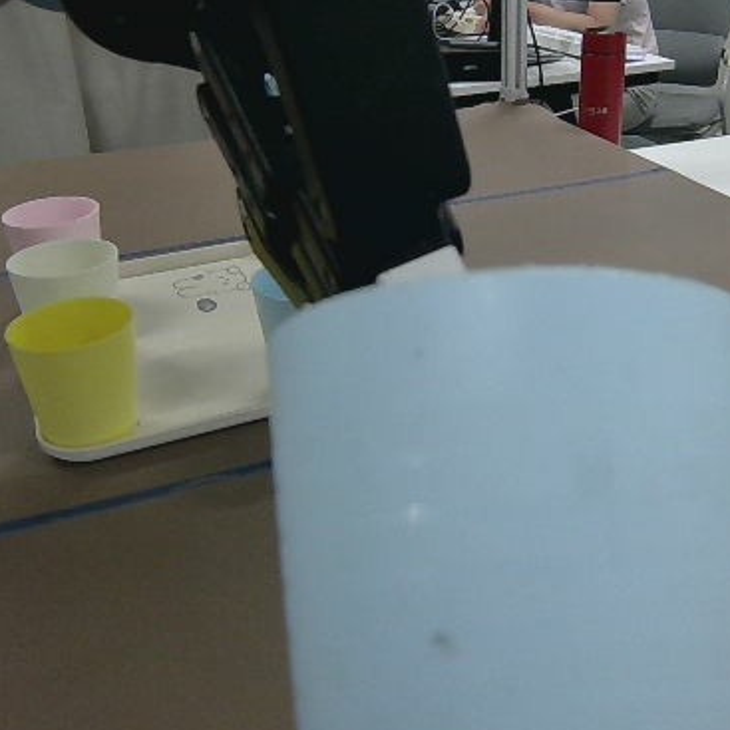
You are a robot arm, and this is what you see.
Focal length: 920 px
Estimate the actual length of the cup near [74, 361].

96 mm.

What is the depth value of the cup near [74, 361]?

555 mm.

